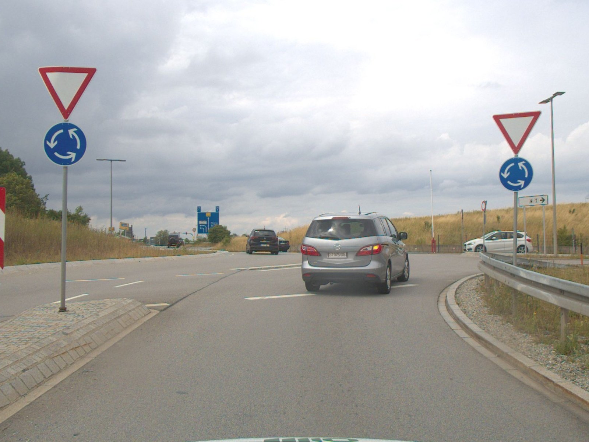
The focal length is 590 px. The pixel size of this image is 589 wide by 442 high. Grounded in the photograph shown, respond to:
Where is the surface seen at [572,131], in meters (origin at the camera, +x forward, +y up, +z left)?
(10.36, 1.46, -4.78)

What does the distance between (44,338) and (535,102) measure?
915cm

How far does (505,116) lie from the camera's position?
10857mm

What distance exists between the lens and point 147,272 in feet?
60.1

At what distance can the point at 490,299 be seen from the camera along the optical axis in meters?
9.56

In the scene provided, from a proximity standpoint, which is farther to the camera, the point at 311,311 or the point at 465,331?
the point at 311,311

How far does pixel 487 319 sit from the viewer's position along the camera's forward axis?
28.3 ft

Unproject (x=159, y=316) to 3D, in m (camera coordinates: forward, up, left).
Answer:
(9.02, -1.39, 2.06)

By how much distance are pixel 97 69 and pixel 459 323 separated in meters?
6.18

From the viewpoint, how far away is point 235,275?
16.5m

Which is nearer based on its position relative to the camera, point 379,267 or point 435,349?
point 435,349

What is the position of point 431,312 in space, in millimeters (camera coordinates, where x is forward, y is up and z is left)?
(9612, -1406, -2201)

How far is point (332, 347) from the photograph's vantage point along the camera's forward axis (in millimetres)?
7022

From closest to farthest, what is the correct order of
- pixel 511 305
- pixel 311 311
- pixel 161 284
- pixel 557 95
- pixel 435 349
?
pixel 435 349
pixel 511 305
pixel 311 311
pixel 557 95
pixel 161 284

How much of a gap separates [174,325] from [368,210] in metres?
5.26

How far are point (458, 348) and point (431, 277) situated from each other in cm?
853

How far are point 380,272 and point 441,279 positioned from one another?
407 cm

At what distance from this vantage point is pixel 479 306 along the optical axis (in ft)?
32.5

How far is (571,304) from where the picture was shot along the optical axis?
6.46 m

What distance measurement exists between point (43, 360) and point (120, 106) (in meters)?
3.93

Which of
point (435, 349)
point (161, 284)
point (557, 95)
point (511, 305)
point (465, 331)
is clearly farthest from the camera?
point (161, 284)

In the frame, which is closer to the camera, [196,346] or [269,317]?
[196,346]

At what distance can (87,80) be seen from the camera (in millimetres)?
8234
